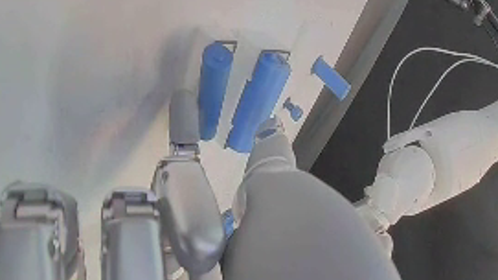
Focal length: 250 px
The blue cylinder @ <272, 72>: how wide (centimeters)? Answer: 2.3 cm
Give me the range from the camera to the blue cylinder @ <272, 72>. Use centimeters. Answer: 14.8 cm
